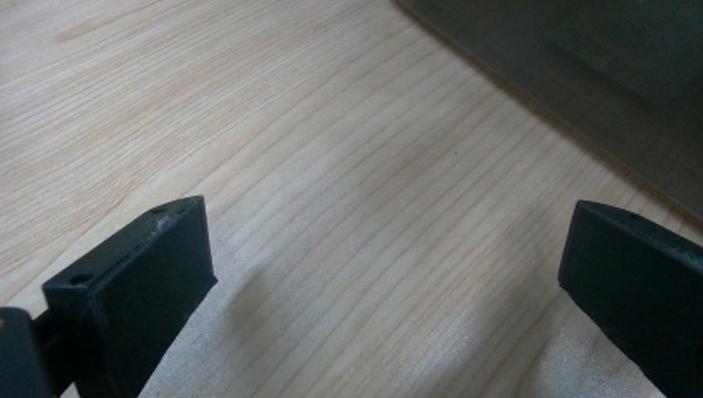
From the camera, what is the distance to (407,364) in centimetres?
9.6

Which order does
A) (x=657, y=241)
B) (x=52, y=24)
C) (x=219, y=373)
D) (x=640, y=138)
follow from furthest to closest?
(x=52, y=24), (x=640, y=138), (x=219, y=373), (x=657, y=241)

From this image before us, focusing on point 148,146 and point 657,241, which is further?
point 148,146

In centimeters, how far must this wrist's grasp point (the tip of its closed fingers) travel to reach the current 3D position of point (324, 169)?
2.8

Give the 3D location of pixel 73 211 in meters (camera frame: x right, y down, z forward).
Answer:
(-0.092, 0.004, 0.119)

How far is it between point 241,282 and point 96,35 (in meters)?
0.14

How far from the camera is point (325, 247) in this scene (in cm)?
11.1

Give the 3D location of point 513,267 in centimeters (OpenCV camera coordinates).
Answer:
(4.8, 2.0, 10.7)

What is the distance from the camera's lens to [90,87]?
143 millimetres

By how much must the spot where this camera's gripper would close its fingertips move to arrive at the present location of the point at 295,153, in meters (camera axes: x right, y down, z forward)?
(-0.029, -0.024, 0.013)

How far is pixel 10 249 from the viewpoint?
113mm

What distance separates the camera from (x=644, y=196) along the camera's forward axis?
11.7 cm

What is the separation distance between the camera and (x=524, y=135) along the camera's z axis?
0.13 metres

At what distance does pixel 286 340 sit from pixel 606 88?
0.14m

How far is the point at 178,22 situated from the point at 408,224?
0.14 meters

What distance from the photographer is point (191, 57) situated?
150mm

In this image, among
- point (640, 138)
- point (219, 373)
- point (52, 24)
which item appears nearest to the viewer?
point (219, 373)

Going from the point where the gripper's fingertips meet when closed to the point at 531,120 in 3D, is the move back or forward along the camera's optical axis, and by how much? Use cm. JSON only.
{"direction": "forward", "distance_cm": 1.8}

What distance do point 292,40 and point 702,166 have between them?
0.16m

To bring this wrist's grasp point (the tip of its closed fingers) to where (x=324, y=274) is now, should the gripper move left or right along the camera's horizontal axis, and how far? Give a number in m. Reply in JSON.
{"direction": "left", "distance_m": 0.018}

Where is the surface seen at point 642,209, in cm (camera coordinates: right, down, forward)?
(9.3, 0.3, 11.5)

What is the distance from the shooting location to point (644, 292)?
6.8cm

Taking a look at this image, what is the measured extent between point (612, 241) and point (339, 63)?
0.370ft

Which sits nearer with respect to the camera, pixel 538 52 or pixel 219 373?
pixel 219 373

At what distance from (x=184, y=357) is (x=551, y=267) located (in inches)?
4.25

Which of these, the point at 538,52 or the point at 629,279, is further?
the point at 538,52

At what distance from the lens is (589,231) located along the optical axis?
80 millimetres
